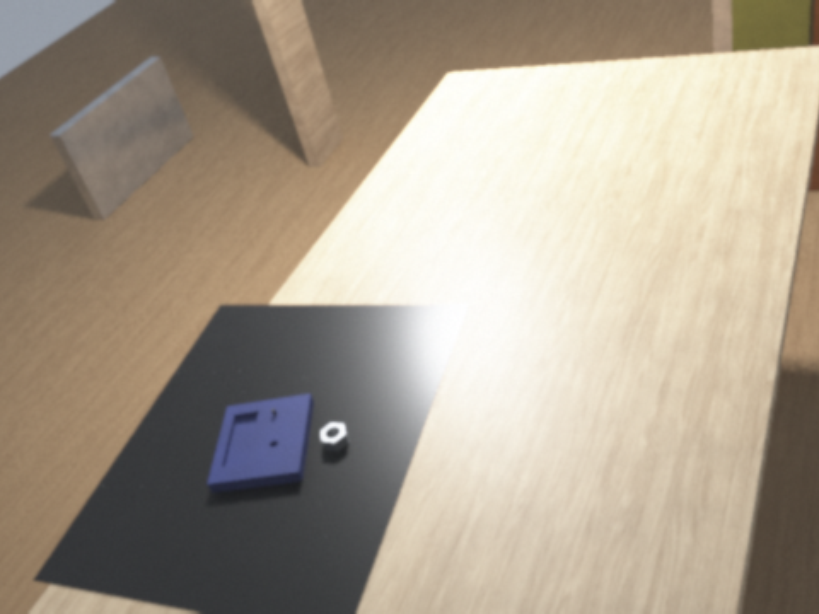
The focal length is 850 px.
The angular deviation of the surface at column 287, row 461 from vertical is 90°.
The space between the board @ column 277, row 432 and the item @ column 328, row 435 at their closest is 2.2 cm.
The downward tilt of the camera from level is 37°.
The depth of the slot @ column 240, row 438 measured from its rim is 0.9 cm.
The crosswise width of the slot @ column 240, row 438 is 3.6 cm.
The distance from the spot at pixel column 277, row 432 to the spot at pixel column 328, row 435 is 7.1 cm.
